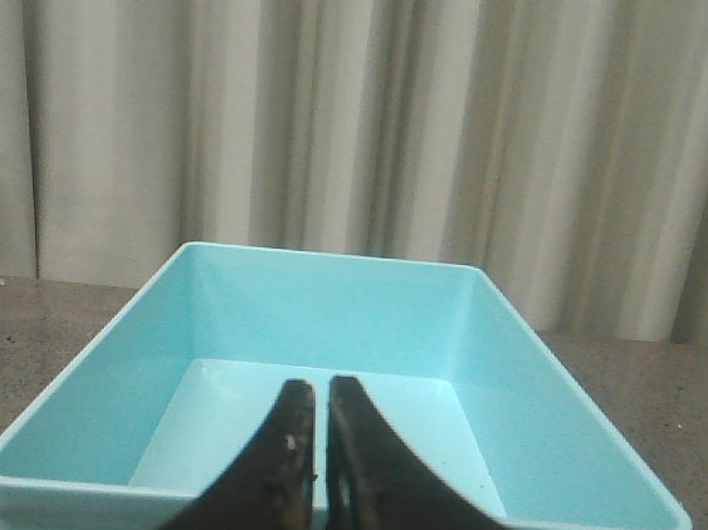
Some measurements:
The side offset from the fingertips to the blue box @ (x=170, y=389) works out to 10.2 cm to the left.
The forward offset of the blue box from the gripper's fingertips along the gripper's axis is 29.0 cm.
